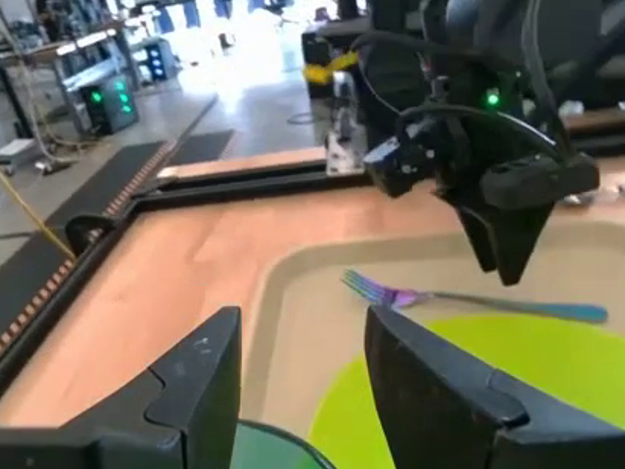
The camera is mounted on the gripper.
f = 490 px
- more distant of the point at (297,163) / the point at (569,375): point at (297,163)
- distance from camera to the point at (221,148) (mm): 3528
- distance between the point at (230,226) and the point at (552,223) (mm): 359
